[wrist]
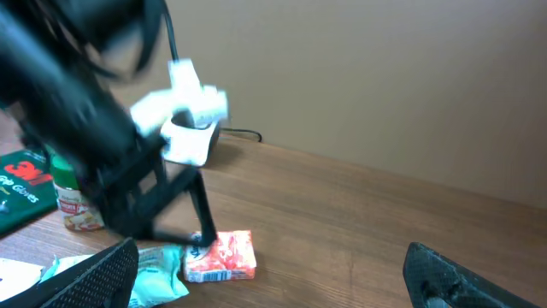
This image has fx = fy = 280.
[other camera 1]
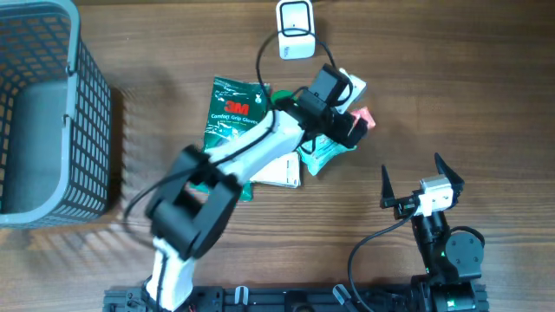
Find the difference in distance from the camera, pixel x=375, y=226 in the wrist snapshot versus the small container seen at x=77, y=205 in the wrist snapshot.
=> 12.6 centimeters
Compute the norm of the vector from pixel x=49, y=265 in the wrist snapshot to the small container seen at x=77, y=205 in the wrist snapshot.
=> 6.2 centimeters
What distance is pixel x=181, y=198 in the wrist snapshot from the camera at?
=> 40.8 centimeters
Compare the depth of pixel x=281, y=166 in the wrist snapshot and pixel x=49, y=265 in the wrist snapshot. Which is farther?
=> pixel x=281, y=166 in the wrist snapshot
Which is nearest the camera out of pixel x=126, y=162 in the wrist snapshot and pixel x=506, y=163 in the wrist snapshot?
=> pixel x=126, y=162 in the wrist snapshot
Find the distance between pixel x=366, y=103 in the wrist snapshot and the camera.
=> 56.8 centimeters
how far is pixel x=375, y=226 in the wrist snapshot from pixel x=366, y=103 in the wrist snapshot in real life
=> 25.9 centimeters
